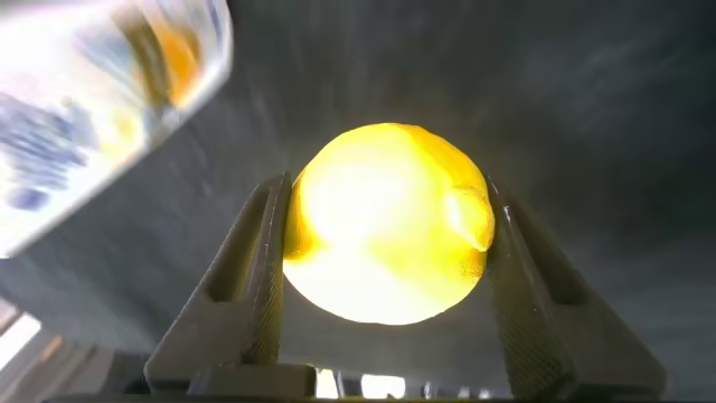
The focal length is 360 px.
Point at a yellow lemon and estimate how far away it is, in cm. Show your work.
Pixel: (392, 219)
Endpoints: (290, 206), (491, 242)
Span in pixels = sqrt((491 - 290)**2 + (242 - 206)**2) = 204 px
Real span ~ 6.3 cm
Depth = focal length * real span / span in pixels = 360 * 6.3 / 204 = 11.1 cm
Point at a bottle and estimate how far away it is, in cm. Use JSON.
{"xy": [110, 74], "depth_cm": 11.5}
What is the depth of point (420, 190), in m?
0.10
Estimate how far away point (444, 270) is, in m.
0.11
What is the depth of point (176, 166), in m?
0.25
